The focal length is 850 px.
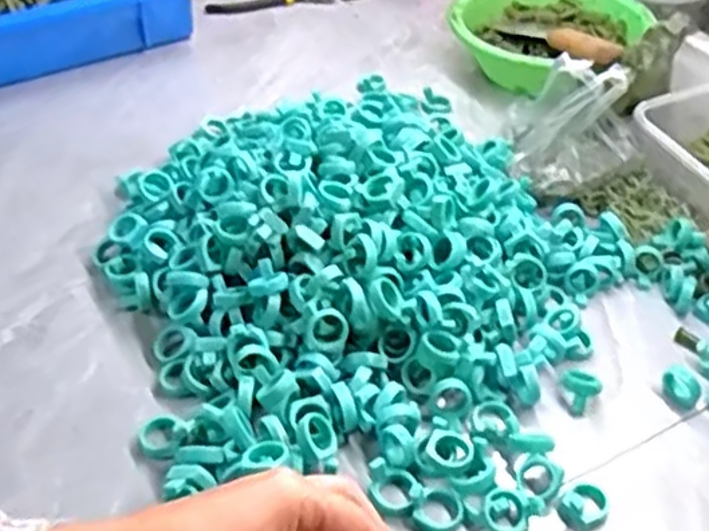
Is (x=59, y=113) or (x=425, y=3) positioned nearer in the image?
(x=59, y=113)

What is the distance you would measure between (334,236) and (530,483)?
20.4 cm

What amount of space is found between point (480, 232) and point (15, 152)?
17.08 inches

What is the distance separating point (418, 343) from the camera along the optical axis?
56.0 centimetres

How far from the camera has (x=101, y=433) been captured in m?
0.546

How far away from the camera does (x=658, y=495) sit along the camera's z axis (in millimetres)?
507

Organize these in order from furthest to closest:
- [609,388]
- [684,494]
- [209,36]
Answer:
[209,36] → [609,388] → [684,494]

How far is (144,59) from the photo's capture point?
0.909 meters

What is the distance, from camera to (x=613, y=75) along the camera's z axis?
2.171 ft

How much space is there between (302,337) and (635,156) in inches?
12.91

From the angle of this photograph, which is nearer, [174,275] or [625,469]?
[625,469]

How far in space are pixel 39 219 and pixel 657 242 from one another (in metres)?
0.495

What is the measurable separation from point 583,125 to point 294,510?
43.2cm

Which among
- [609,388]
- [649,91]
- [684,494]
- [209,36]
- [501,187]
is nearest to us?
[684,494]

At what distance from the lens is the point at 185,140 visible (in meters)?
0.771

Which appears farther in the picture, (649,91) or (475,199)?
(649,91)

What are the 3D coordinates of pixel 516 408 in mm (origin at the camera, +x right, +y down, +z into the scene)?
(106, 92, 561)

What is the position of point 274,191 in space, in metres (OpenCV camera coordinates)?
(-0.059, -0.055, 0.630)

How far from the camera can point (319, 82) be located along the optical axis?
890 mm

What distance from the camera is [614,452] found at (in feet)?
1.745

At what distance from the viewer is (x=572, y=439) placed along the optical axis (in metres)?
0.542

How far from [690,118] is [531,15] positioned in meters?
0.218

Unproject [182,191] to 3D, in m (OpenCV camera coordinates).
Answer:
(-0.132, -0.058, 0.663)
